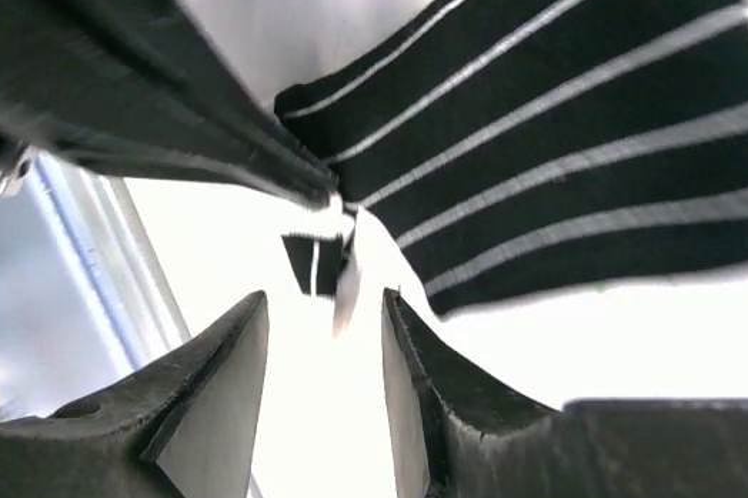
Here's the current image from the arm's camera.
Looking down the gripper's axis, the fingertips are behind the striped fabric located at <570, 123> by 27 millimeters.
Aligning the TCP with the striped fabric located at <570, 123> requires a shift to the right.
